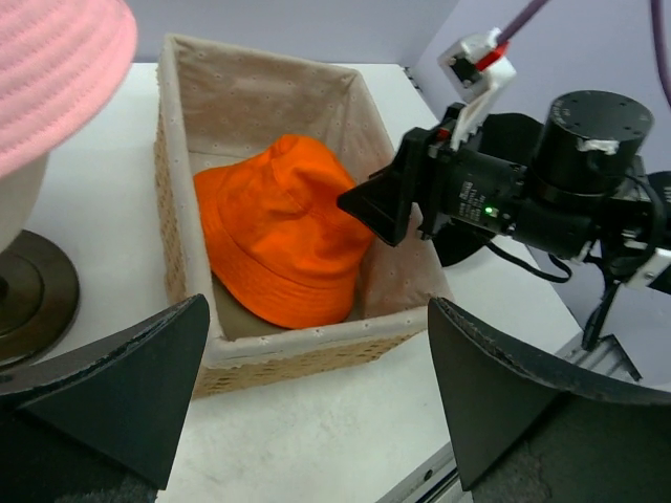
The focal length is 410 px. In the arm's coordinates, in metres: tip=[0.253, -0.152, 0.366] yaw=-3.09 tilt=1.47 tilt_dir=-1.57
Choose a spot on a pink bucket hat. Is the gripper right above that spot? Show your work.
Pink bucket hat: pixel (66, 49)
Where the gripper would land: (182, 440)
Offset right in the picture: about -0.108 m
Offset up in the picture: about 0.080 m
Picture right, in the arm's axes = (cos(yaw), sin(yaw)) = (cos(-3.09), sin(-3.09)) = (-0.999, -0.052)
Picture up, in the arm's axes = (-sin(yaw), cos(yaw)) = (0.052, -0.999)
Move = offset right * picture right + offset up * picture up = -0.108 * (-0.999, -0.052) + 0.080 * (0.052, -0.999) = (0.112, -0.074) m
Target = tip + move = (0.253, -0.152) + (0.112, -0.074) = (0.365, -0.226) m
Length of the move = sqrt(0.112^2 + (-0.074)^2) = 0.134 m
Lined up (within 0.02 m)? 0.134 >= 0.02, so no
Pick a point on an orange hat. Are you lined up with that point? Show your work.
Orange hat: pixel (285, 250)
Where the gripper would land: (182, 440)
Offset right in the picture: about 0.060 m
Offset up in the picture: about 0.186 m
Picture right, in the arm's axes = (cos(yaw), sin(yaw)) = (cos(-3.09), sin(-3.09)) = (-0.999, -0.052)
Picture up, in the arm's axes = (-sin(yaw), cos(yaw)) = (0.052, -0.999)
Move = offset right * picture right + offset up * picture up = 0.060 * (-0.999, -0.052) + 0.186 * (0.052, -0.999) = (-0.050, -0.189) m
Target = tip + move = (0.253, -0.152) + (-0.050, -0.189) = (0.203, -0.341) m
Length of the move = sqrt((-0.050)^2 + (-0.189)^2) = 0.196 m
Lined up (within 0.02 m)? 0.196 >= 0.02, so no
